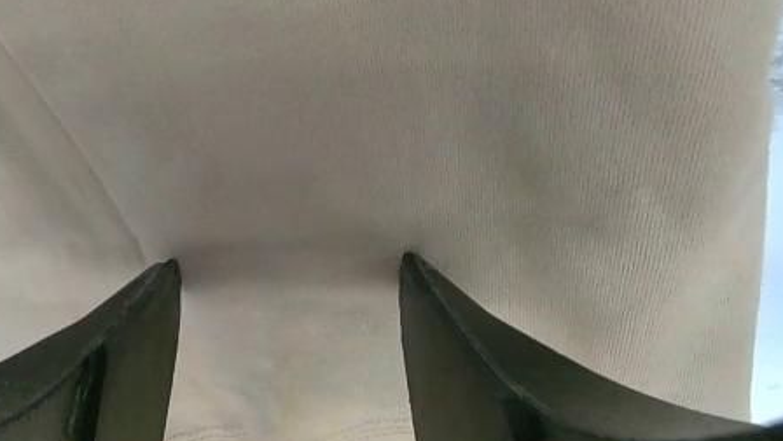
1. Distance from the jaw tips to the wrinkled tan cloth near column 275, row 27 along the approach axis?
1.3 cm
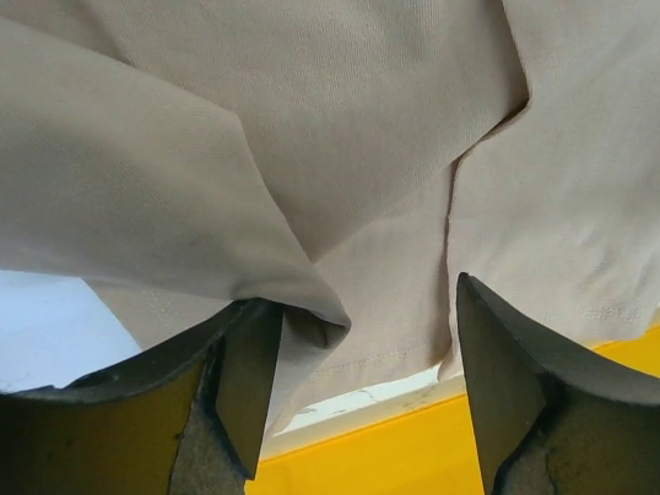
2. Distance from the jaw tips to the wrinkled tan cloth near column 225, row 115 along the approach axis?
2.3 cm
